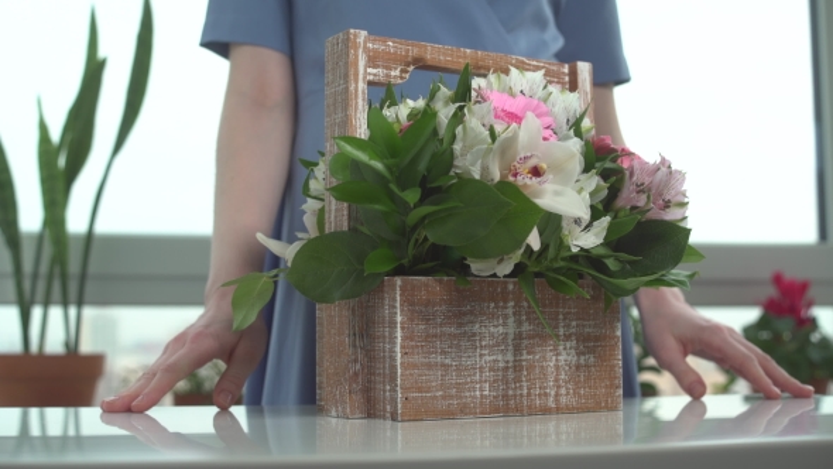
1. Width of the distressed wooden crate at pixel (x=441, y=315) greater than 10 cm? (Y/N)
Y
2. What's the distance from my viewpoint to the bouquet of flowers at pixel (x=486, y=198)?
Its depth is about 98 cm.
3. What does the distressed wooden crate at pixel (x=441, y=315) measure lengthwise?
30 cm end to end.
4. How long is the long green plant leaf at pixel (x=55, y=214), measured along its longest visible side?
Looks like 37 cm.
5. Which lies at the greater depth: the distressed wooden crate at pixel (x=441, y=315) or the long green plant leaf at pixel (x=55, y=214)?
I'd go with the long green plant leaf.
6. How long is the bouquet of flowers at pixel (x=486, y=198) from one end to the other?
I make the bouquet of flowers at pixel (x=486, y=198) about 31 cm.
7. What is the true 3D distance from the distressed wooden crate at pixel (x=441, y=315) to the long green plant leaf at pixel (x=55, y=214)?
Just about 114 cm.
